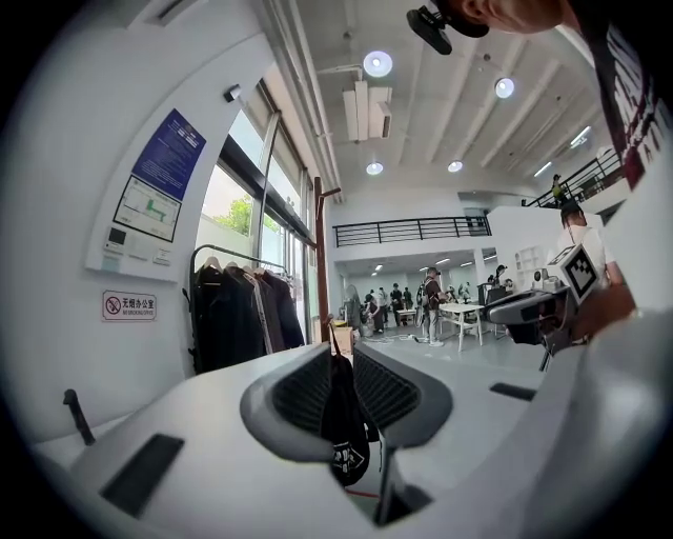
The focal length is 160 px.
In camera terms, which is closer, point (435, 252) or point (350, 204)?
point (435, 252)

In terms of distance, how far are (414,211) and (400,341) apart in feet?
13.663

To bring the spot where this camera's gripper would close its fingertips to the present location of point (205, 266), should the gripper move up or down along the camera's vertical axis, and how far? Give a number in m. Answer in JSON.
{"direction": "up", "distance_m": 0.055}

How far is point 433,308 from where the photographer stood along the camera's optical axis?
2916 mm

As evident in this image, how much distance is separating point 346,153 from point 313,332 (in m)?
5.169

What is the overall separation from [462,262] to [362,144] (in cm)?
542.7

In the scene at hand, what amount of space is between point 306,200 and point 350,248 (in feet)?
7.017

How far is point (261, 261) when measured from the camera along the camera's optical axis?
1.209 metres

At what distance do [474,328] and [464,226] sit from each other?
371.1cm

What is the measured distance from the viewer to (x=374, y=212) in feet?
16.954

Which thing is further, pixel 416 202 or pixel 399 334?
pixel 416 202

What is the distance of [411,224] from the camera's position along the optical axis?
4959 mm

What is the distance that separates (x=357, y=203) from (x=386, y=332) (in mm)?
4273

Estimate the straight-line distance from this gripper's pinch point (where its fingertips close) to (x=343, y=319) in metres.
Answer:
4.384

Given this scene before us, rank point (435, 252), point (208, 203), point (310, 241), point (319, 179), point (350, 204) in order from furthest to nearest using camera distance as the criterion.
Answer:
point (350, 204) > point (435, 252) > point (310, 241) > point (208, 203) > point (319, 179)

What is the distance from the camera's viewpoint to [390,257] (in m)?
4.965

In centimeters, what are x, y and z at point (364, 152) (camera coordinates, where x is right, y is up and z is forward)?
(82.0, 370.0, 441.0)

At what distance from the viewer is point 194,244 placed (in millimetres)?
656

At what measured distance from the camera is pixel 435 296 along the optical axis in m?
2.871

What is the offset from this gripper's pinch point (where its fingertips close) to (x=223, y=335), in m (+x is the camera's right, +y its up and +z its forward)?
(-0.569, -0.278, 0.528)

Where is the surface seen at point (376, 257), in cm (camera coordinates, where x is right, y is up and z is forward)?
(123.2, 31.8, 502.1)

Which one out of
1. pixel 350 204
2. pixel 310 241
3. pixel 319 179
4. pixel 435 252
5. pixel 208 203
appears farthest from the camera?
pixel 350 204

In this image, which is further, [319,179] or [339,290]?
[339,290]

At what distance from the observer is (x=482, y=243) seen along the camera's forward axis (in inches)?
178.33

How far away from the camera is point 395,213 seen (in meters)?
5.053

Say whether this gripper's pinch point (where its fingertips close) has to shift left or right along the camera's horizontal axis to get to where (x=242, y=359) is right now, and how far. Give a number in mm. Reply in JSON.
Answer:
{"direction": "left", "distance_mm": 485}

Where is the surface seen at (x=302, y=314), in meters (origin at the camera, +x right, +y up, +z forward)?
(-0.712, -0.920, 2.984)
